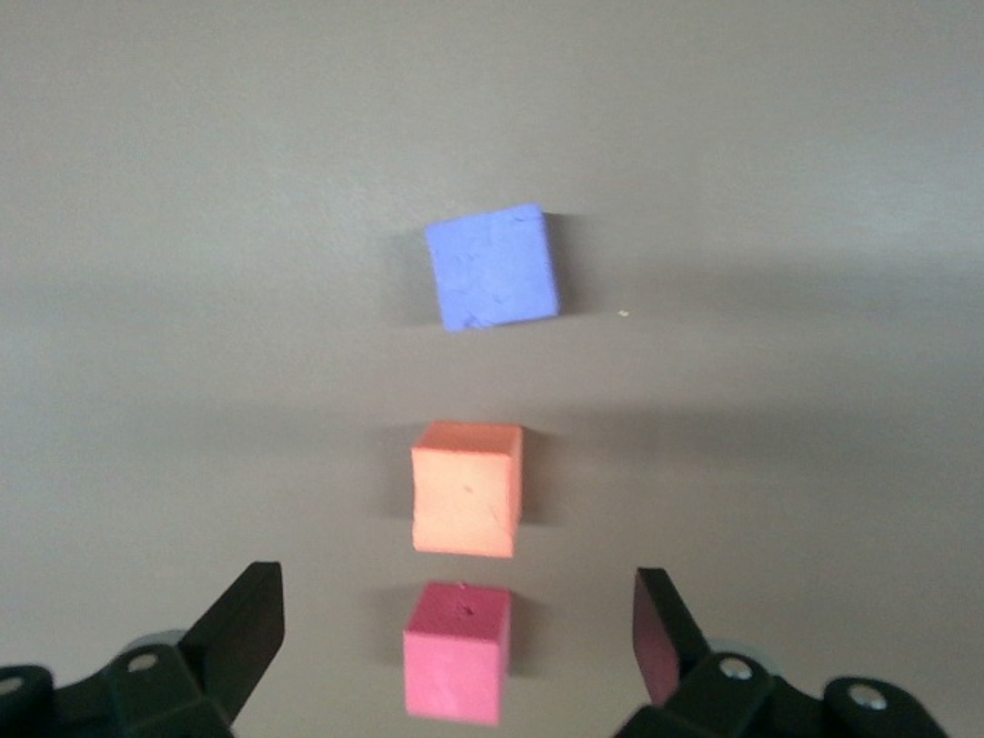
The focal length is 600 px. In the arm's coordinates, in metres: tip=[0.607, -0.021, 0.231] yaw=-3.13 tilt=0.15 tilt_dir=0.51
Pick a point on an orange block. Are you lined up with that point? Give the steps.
Orange block: pixel (466, 462)
Going straight down, the gripper lands at: (526, 414)
Offset right in the image ~ -0.030 m
Offset up in the image ~ -0.016 m
Image right, in the arm's axes = (cos(yaw), sin(yaw)) = (cos(-3.13), sin(-3.13)) = (-1.000, -0.012)
Image up, in the arm's axes = (-sin(yaw), cos(yaw)) = (0.012, -1.000)
Move = offset right * image right + offset up * image up = -0.030 * (-1.000, -0.012) + (-0.016) * (0.012, -1.000) = (0.030, 0.016) m
Goal = tip + move = (0.607, -0.021) + (0.030, 0.016) = (0.637, -0.005) m
Distance to move = sqrt(0.030**2 + 0.016**2) = 0.034 m
Lined up (within 0.02 m)? 0.034 >= 0.02, so no
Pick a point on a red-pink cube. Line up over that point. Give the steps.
Red-pink cube: pixel (455, 634)
Going straight down, the gripper lands at: (526, 414)
Offset right in the image ~ -0.042 m
Offset up in the image ~ -0.130 m
Image right, in the arm's axes = (cos(yaw), sin(yaw)) = (cos(-3.13), sin(-3.13)) = (-1.000, -0.012)
Image up, in the arm's axes = (-sin(yaw), cos(yaw)) = (0.012, -1.000)
Move = offset right * image right + offset up * image up = -0.042 * (-1.000, -0.012) + (-0.130) * (0.012, -1.000) = (0.040, 0.131) m
Goal = tip + move = (0.607, -0.021) + (0.040, 0.131) = (0.647, 0.110) m
Distance to move = sqrt(0.040**2 + 0.131**2) = 0.137 m
Already lined up (within 0.02 m)? 0.137 >= 0.02, so no
